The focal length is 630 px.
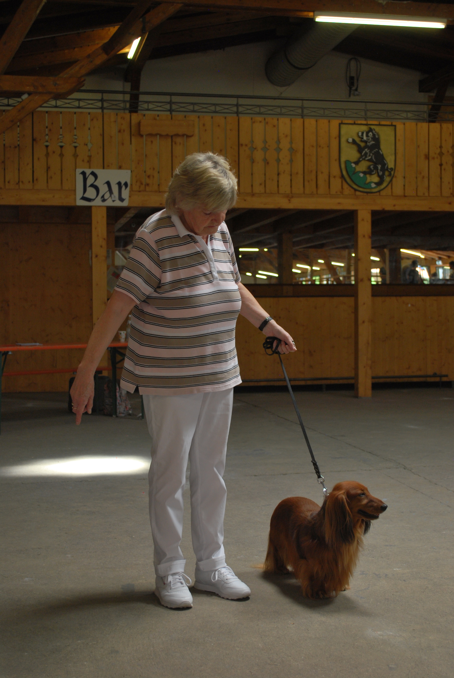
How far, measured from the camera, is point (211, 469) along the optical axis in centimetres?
244

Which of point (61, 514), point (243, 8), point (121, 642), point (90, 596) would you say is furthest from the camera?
point (243, 8)

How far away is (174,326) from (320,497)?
204 cm

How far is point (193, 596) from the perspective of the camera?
97.0 inches

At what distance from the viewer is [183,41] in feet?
38.5

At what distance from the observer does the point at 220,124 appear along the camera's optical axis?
8.73 metres

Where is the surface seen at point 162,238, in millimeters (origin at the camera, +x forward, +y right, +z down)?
(2279, -234, -365)

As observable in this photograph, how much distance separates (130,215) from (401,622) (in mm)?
8390

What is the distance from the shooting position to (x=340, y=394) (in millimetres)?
9828

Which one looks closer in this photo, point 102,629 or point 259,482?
point 102,629

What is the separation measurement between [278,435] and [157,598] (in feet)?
12.4

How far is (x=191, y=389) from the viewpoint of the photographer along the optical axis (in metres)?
2.28

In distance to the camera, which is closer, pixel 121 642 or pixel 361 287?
pixel 121 642

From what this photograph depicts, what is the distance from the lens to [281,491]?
405 centimetres

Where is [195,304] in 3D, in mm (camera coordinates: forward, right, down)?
(2293, -114, -125)

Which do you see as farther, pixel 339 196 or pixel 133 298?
pixel 339 196

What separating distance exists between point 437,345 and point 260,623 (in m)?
9.22

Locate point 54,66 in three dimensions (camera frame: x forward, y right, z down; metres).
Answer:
(11.12, -3.04, -4.81)

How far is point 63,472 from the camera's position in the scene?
15.1 ft

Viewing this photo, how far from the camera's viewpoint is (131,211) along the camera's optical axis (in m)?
9.38

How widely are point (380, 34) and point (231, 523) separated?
478 inches

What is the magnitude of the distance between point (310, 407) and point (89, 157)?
4444mm

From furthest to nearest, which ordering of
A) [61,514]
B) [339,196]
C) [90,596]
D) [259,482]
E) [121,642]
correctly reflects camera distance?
[339,196]
[259,482]
[61,514]
[90,596]
[121,642]
